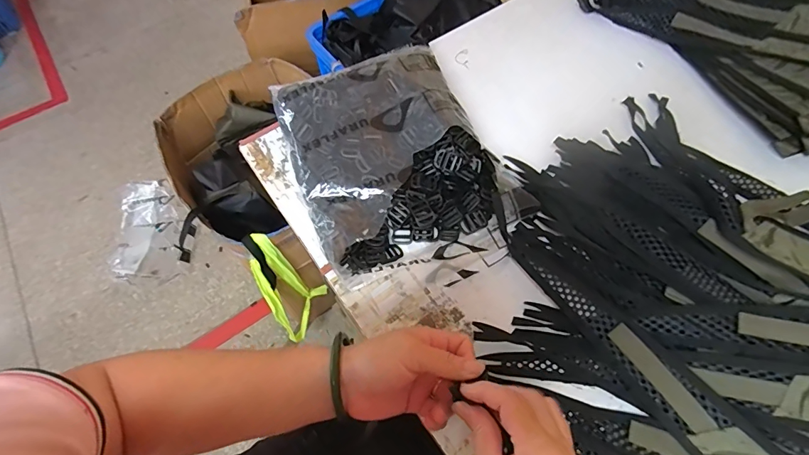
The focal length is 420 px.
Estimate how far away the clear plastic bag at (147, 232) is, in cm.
142.7
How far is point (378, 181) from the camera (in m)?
0.55
